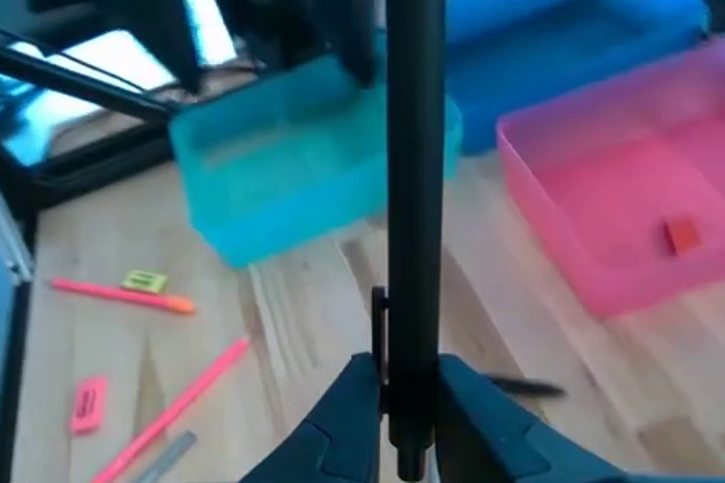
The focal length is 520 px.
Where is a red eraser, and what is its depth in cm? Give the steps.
Location: (89, 401)
Endpoints: (85, 432), (91, 377)
Apparent size = sqrt((91 - 85)**2 + (432 - 377)**2) = 55 px
True size ~ 4.8 cm
Depth = focal length * true size / apparent size = 520 * 4.8 / 55 = 45.4 cm
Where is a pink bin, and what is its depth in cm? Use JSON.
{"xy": [712, 138], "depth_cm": 46.9}
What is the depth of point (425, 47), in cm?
8.6
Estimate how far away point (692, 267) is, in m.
0.35
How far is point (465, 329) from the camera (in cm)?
41.0
